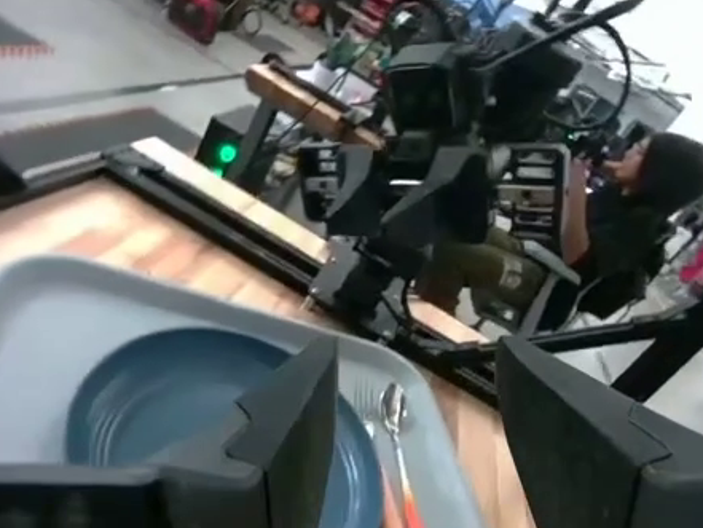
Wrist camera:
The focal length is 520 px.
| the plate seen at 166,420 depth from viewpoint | 42 cm |
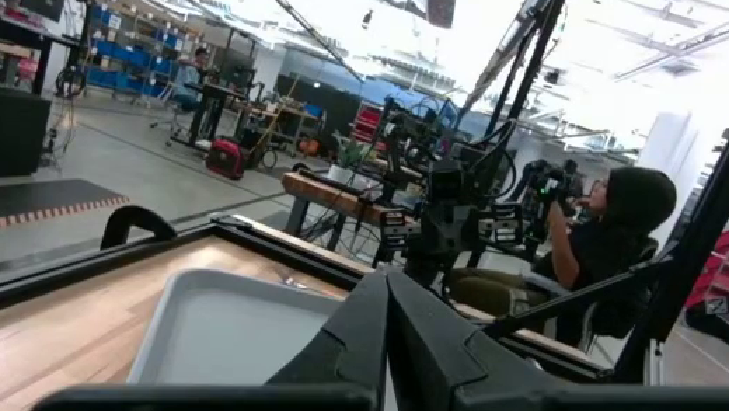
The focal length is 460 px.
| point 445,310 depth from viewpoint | 8 cm |
